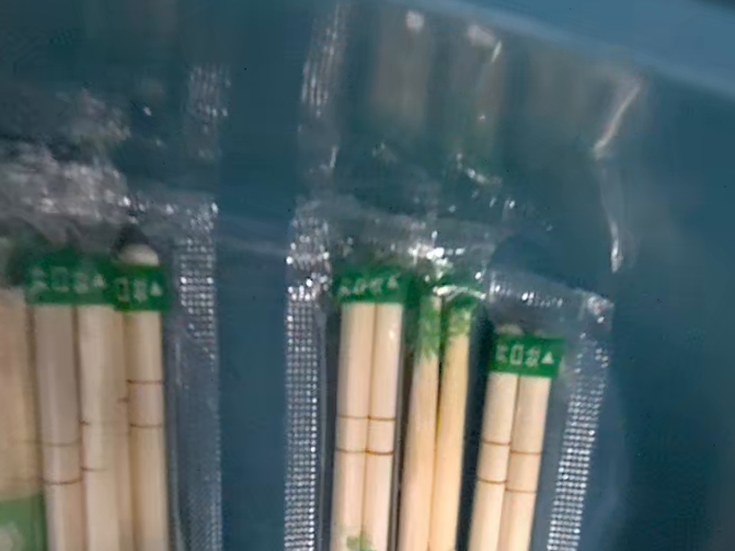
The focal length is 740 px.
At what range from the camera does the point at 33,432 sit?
0.314ft

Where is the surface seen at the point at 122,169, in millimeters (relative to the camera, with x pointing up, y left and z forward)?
(13, 33, 103)

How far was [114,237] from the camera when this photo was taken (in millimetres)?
103

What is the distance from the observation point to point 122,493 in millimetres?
101

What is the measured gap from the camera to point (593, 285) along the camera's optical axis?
127 millimetres

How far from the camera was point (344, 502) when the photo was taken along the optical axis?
0.385ft

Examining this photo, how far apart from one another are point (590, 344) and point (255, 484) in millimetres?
63

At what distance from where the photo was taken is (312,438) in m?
0.12

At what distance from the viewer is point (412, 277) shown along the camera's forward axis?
119 mm

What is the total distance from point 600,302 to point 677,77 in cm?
6.2

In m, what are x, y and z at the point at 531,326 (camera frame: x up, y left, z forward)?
(-0.009, -0.028, 0.127)

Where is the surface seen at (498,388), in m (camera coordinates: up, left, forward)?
(-0.019, -0.022, 0.124)

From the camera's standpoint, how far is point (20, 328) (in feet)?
0.31

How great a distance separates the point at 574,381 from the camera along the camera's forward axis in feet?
0.43
